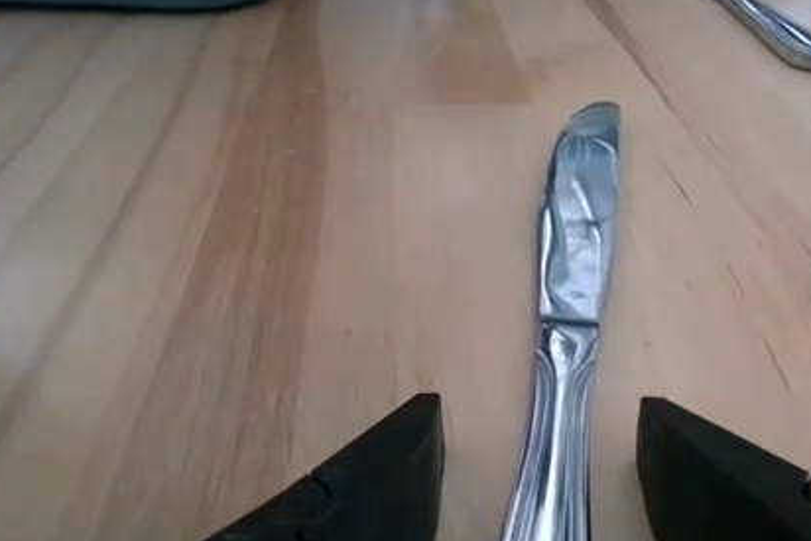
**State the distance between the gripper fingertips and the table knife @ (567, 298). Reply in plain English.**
The gap is 1.3 in.

